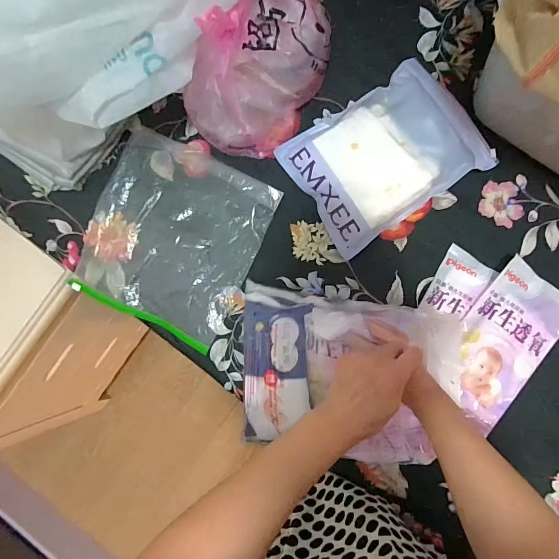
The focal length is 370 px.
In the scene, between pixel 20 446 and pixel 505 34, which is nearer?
pixel 505 34

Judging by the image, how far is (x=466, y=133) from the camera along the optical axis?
0.521 metres

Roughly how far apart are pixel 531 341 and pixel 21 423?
1.062 metres

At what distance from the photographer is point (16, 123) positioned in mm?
523

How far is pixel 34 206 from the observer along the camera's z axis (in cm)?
68.0

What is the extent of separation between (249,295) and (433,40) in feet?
1.661

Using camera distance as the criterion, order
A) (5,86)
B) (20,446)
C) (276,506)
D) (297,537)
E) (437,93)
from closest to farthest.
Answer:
(276,506) < (5,86) < (297,537) < (437,93) < (20,446)

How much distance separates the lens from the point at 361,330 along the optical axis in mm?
427

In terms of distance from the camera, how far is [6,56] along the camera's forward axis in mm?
375

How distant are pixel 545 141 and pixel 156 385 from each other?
1.203m

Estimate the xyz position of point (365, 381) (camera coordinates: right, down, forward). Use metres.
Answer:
(0.084, 0.096, 0.339)

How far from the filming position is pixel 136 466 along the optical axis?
1.240 meters

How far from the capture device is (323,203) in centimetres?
57.6

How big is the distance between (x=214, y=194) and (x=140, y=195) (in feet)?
0.391

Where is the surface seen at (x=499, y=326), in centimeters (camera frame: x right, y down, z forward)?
(32.5, 6.8, 49.7)

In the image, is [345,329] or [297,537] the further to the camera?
[297,537]

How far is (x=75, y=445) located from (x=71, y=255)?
31.83 inches

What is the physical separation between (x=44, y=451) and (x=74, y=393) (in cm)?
31.8

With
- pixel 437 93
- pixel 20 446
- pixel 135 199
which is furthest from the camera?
pixel 20 446

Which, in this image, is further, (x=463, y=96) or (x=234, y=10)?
(x=463, y=96)

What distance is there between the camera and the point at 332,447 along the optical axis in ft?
1.059

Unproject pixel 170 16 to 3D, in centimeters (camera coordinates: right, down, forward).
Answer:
(-11.3, -28.8, 43.4)

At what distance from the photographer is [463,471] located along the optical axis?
0.329 metres
